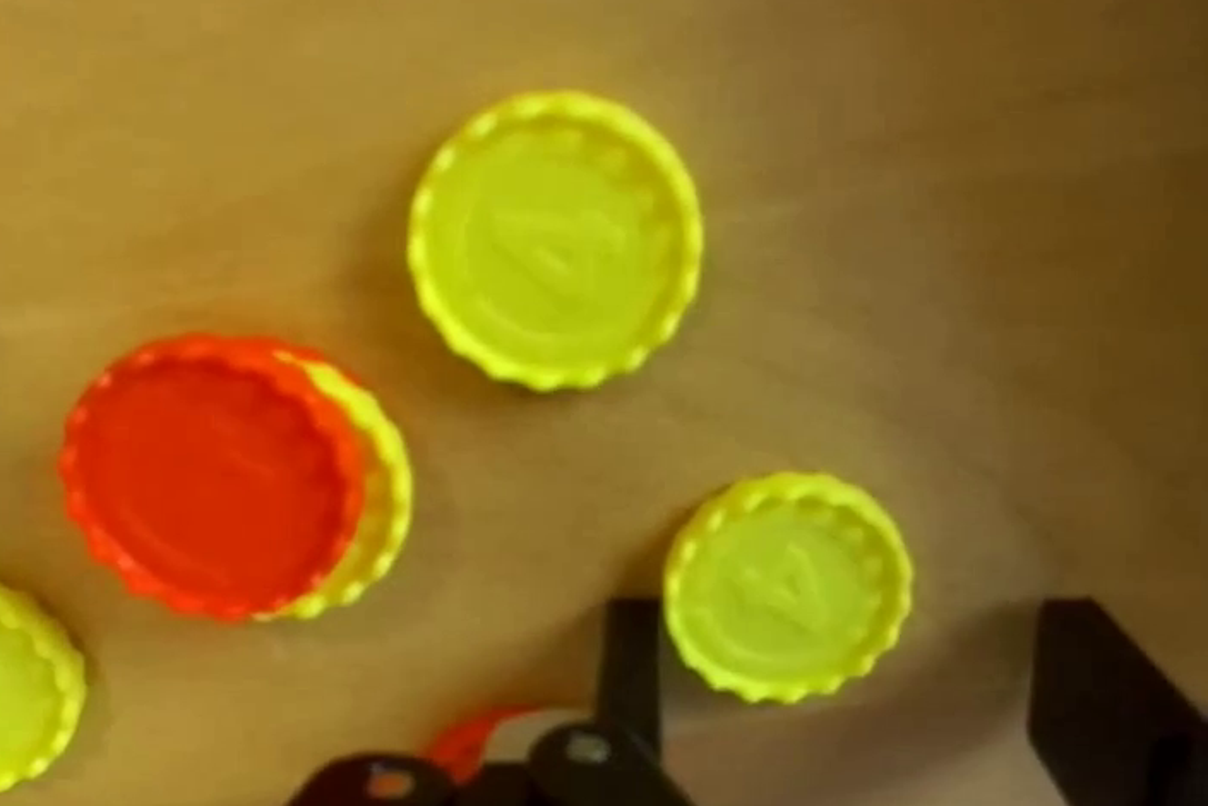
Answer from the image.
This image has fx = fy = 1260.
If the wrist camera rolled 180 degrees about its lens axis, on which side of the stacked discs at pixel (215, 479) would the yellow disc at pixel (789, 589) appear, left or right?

left

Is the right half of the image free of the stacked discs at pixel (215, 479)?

yes

